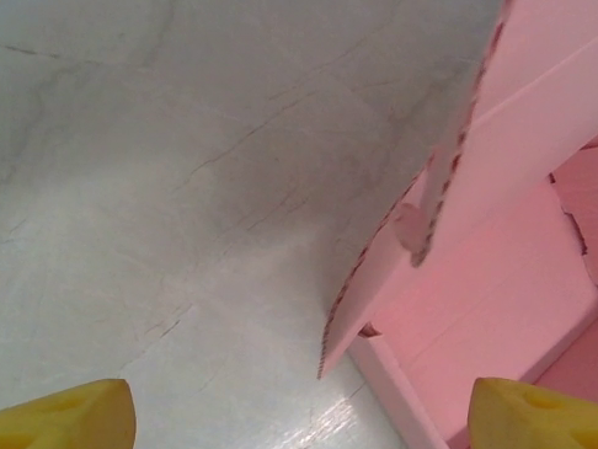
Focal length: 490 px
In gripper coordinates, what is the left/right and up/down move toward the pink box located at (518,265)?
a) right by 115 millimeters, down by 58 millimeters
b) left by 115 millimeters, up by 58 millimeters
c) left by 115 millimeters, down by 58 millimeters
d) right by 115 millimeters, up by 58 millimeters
a

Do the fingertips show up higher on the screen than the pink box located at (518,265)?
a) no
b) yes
a

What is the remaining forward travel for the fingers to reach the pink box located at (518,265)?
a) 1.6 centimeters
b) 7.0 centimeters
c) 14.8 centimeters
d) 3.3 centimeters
c

